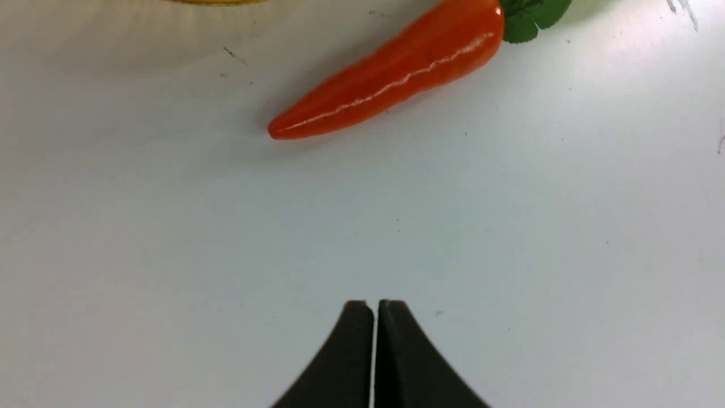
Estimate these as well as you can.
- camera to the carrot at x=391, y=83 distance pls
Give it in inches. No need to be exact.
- 11 inches
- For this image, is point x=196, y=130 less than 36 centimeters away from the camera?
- Yes
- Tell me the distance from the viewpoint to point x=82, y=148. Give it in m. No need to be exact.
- 0.24 meters
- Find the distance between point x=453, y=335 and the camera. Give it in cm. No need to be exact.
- 29 centimeters
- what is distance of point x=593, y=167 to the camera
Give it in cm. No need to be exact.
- 33 centimeters
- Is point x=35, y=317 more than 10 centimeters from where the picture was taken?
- Yes
